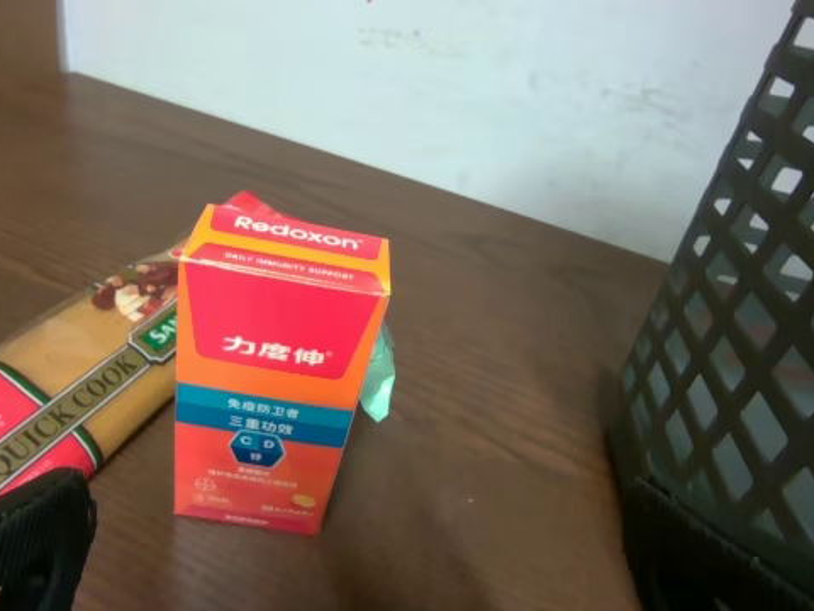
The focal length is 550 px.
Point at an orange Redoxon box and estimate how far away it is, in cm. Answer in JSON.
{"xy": [284, 277], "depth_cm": 17.5}
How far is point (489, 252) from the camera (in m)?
0.524
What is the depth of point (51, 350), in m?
0.277
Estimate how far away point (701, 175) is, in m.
0.536
